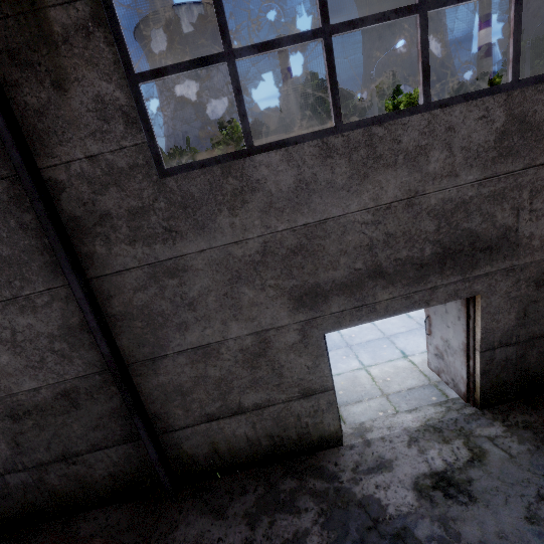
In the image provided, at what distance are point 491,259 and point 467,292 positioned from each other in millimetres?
543

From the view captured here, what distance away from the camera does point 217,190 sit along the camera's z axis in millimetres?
3970

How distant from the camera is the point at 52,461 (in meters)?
4.72

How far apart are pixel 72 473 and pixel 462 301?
680cm

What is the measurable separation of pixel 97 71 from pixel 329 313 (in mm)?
4008

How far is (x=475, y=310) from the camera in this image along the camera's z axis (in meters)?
5.09

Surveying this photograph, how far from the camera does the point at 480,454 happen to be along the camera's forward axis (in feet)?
15.8

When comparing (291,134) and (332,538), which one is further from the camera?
(291,134)

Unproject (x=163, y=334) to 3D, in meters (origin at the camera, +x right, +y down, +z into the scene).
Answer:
(-1.53, 0.88, 4.39)

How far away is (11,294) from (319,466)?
5154 mm

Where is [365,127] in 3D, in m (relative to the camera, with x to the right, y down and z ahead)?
(1.12, -1.74, 4.08)

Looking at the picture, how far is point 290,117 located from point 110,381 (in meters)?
24.9

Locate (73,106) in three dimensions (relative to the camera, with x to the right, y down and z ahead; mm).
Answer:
(-2168, -1800, 3514)

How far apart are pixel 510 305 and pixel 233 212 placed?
437cm

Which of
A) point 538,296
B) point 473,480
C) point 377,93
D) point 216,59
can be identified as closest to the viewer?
point 216,59

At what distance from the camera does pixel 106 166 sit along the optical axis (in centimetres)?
372

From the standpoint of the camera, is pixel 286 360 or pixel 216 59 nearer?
pixel 216 59

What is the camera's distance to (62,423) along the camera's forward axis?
15.0 ft

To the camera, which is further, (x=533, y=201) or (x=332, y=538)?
(x=533, y=201)

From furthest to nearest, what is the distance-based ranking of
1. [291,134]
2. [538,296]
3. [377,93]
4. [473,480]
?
1. [377,93]
2. [291,134]
3. [538,296]
4. [473,480]

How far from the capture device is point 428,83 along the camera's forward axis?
4.04m

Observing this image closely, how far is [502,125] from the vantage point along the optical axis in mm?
4243

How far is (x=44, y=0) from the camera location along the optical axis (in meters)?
3.24
